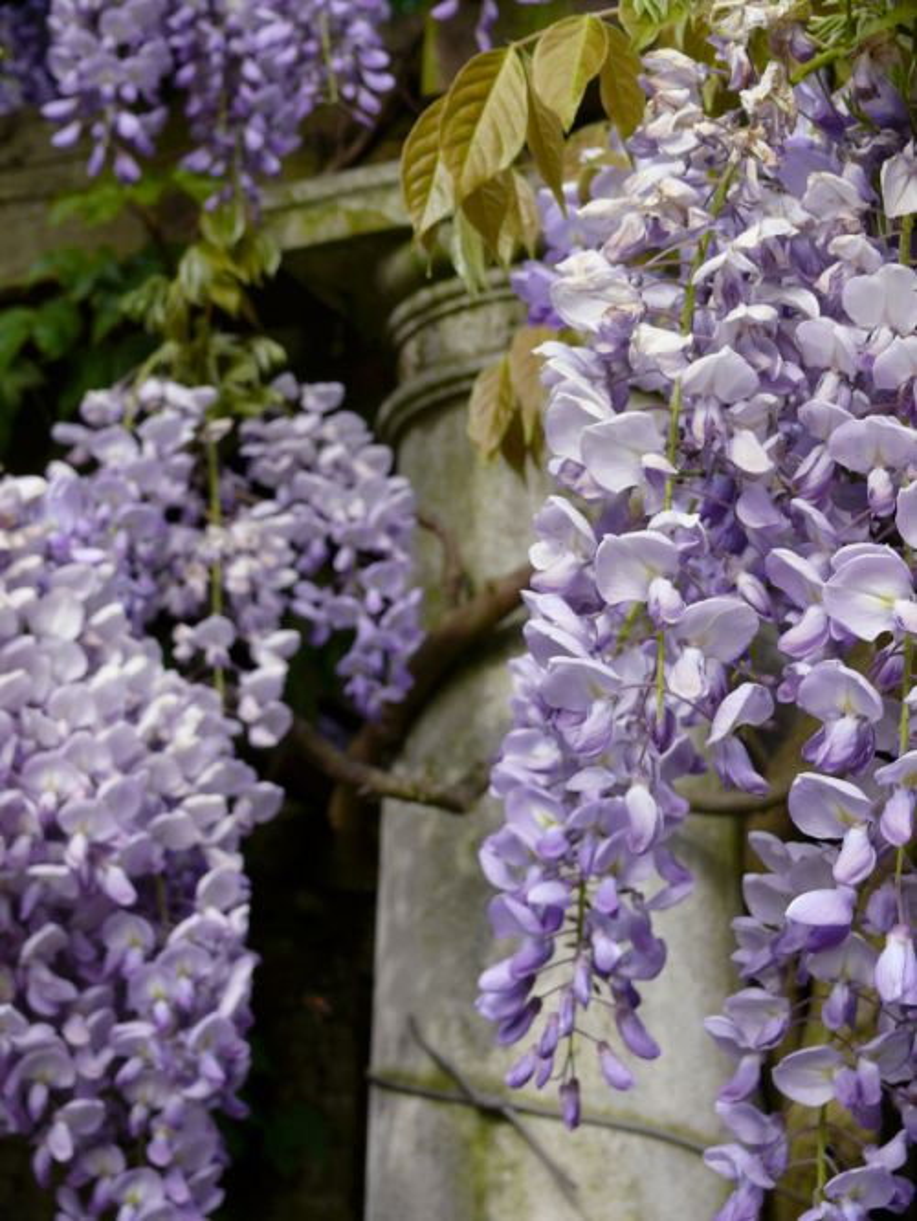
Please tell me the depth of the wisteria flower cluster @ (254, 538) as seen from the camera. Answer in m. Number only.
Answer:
1.48
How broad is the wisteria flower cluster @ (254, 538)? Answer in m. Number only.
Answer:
0.14
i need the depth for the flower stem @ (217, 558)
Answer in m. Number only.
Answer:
1.48
